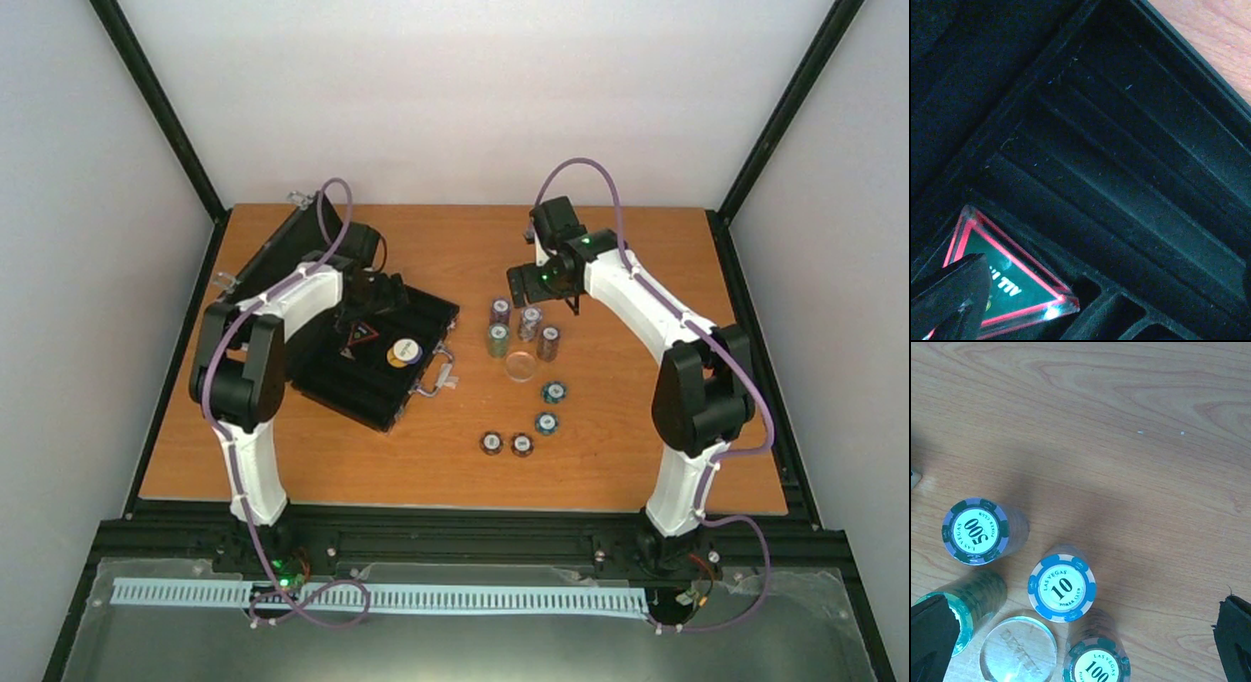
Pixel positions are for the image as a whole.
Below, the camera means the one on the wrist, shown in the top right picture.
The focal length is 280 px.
How far is the case at (1125, 184) displaced sideways from the gripper fingers? Tell me briefly.

About 4 mm to the right.

How far should the end effector advance along its axis to be level with the case at (1125, 184)? Tell me briefly.

About 48 mm along the axis.

From the gripper's perspective, how far above or below its aim is the case at (1125, 184)? Tell me briefly.

Estimate: 8 mm up.

